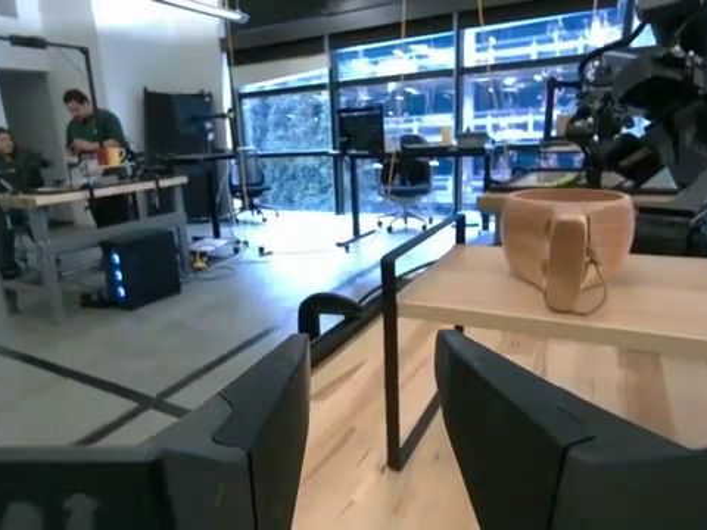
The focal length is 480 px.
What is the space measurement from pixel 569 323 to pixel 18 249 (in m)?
3.608

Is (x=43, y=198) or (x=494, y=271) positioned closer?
(x=494, y=271)

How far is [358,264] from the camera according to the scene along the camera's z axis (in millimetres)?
3898

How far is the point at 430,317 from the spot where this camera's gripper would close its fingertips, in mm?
241

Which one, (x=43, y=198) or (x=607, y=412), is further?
(x=43, y=198)

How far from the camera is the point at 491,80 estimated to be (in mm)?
4031

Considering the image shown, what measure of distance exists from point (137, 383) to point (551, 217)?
2220mm

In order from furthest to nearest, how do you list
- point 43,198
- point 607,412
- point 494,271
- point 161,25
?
1. point 161,25
2. point 43,198
3. point 494,271
4. point 607,412

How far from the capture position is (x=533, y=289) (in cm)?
36.7

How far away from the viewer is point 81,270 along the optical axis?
3.278m

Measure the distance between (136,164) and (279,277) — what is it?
132.5 cm

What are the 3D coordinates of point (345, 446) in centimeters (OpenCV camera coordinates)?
(-0.8, 16.2, 42.4)

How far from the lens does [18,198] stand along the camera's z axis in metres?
2.670

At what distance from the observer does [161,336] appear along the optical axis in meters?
2.669

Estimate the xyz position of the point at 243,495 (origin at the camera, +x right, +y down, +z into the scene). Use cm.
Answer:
(-1.3, 2.6, 5.3)

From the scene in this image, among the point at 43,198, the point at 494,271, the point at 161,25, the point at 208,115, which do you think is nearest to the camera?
the point at 494,271

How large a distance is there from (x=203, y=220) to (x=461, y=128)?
96.21 inches

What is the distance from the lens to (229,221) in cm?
473.4

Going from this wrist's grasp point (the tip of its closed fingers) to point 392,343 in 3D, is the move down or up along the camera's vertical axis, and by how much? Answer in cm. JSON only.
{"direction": "down", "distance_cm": 3.9}

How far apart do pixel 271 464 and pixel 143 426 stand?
202.6 centimetres

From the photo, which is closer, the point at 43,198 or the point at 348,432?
the point at 348,432

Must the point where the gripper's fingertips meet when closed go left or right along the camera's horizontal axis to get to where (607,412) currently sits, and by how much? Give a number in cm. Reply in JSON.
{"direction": "right", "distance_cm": 3.2}

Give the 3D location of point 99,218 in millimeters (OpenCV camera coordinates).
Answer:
(-1805, -330, 3277)

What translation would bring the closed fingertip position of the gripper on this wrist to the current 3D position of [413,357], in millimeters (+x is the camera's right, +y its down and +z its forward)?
(69, 93, 482)

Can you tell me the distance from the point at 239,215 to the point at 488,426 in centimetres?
553.8

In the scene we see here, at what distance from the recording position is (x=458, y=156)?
376.1 cm

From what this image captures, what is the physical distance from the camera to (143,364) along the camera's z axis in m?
2.329
